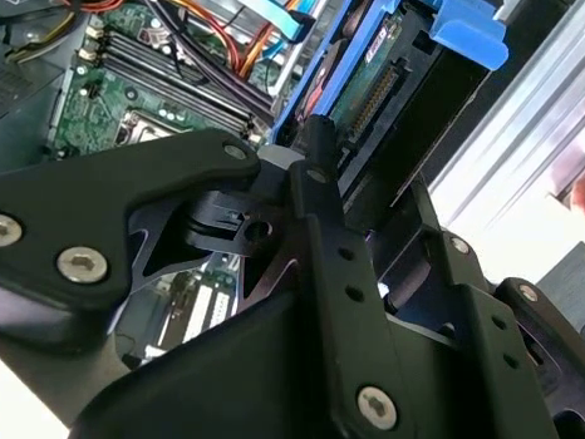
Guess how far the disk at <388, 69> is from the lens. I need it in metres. 0.131 metres.
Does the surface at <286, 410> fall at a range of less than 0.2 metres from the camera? Yes.
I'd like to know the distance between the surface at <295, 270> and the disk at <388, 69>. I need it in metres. 0.067 metres.
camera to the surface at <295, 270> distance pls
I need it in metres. 0.094 metres.
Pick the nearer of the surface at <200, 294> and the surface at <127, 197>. The surface at <127, 197>.
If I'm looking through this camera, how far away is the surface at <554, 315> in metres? 0.110 metres.
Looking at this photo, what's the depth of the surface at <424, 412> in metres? 0.076 metres.
